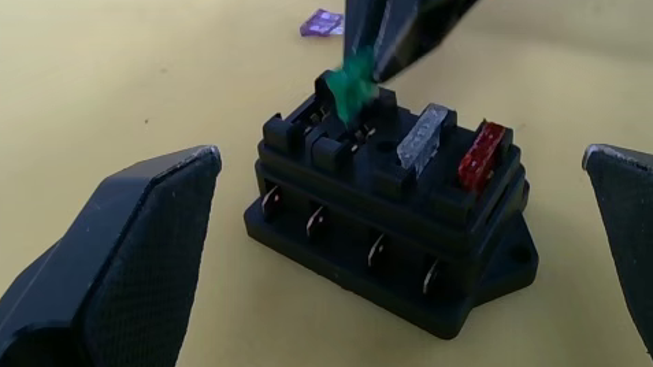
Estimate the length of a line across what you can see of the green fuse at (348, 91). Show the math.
True size: about 1.1 cm
Opposite edges: (332, 98), (375, 82)
Size in the image = sqrt((375 - 332)^2 + (98 - 82)^2) = 46 px
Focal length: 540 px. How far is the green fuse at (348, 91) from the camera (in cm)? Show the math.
Distance from the camera = focal length * true size / size in the image = 540 * 1.1 / 46 = 12.9 cm
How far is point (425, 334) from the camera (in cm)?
12.9
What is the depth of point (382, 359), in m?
0.12
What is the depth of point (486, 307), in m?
0.13
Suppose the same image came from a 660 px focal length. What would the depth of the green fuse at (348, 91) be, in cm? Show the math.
Distance from the camera = focal length * true size / size in the image = 660 * 1.1 / 46 = 15.8 cm
